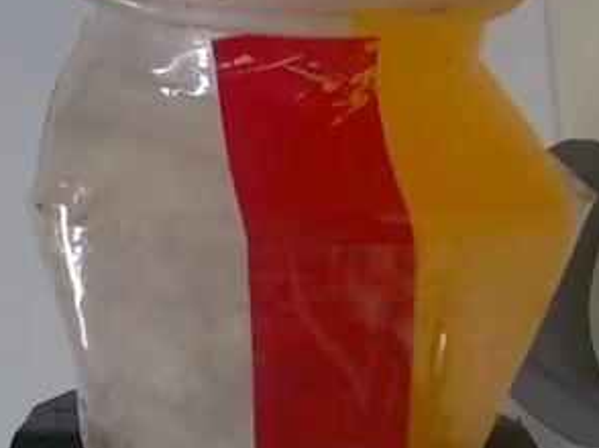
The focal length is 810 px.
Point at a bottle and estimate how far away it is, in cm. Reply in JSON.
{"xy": [351, 161], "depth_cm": 5.8}
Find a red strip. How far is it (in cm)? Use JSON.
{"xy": [333, 257], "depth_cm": 5.6}
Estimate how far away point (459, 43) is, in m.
0.061
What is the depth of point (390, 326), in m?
0.059
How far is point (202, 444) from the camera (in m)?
0.064
